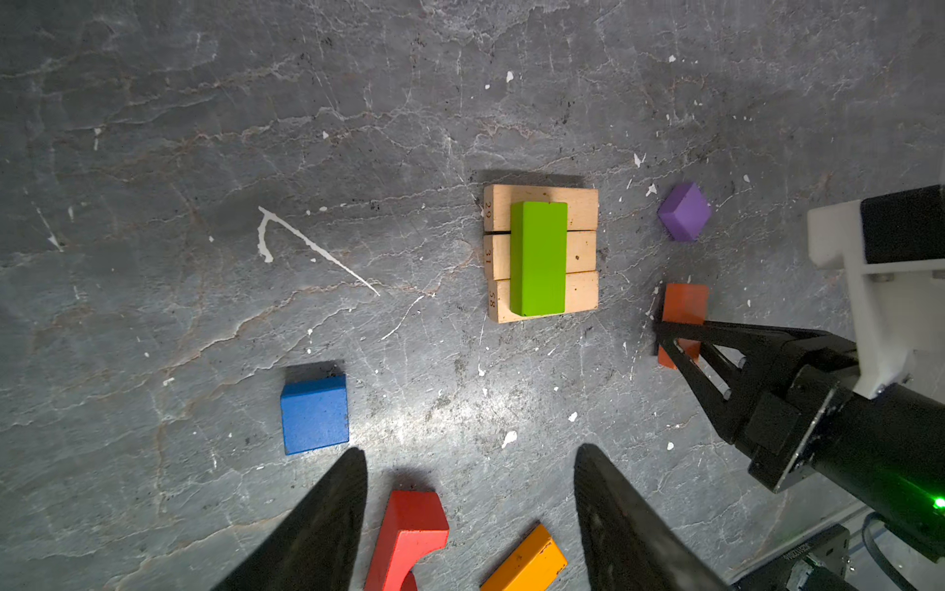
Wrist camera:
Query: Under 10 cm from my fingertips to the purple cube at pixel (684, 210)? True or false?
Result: false
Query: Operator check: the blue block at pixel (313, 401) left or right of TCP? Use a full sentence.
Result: Compared with the jaws, the blue block at pixel (313, 401) is off to the left.
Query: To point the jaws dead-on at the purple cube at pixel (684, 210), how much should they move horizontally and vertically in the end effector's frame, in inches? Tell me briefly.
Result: Go 6.2 in to the right and 0.8 in up.
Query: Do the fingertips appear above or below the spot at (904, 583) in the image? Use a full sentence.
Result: In the image, the fingertips are above the spot at (904, 583).
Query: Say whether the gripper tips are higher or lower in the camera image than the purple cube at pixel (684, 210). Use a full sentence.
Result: In the camera image, the gripper tips appear lower than the purple cube at pixel (684, 210).
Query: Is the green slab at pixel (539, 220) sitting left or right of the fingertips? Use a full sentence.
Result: To bring the tool in line with the green slab at pixel (539, 220), nudge it right.
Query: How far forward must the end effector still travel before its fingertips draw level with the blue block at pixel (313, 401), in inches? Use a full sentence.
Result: Along where the gripper points, the separation between its tips and the blue block at pixel (313, 401) is 2.4 in.
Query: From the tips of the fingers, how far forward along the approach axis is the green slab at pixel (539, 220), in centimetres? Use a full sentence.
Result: The green slab at pixel (539, 220) lies ahead of the gripper tips, along the gripper axis, by 11.6 cm.
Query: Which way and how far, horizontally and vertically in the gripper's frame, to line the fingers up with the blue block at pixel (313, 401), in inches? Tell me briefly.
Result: Shift 3.1 in to the left and 1.4 in down.
